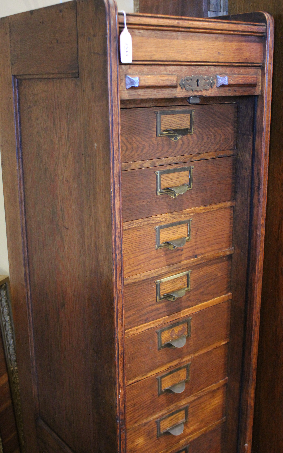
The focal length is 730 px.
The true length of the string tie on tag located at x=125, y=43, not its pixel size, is 0.10 m.
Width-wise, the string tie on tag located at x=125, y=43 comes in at 0.02 m.
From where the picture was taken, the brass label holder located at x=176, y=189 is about 1.68 m away.
